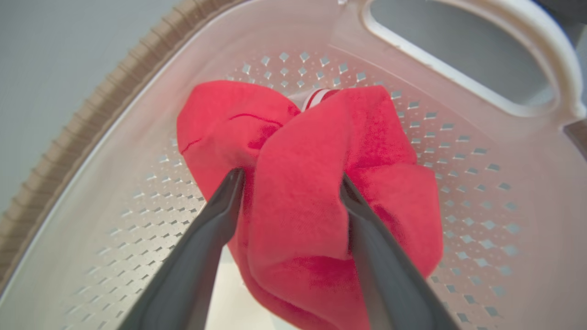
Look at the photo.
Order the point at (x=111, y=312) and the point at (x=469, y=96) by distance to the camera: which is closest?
The point at (x=469, y=96)

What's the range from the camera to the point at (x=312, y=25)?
120 millimetres

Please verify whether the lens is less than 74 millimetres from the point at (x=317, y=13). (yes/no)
No

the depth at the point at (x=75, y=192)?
105 millimetres

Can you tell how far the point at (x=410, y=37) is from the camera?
106 millimetres

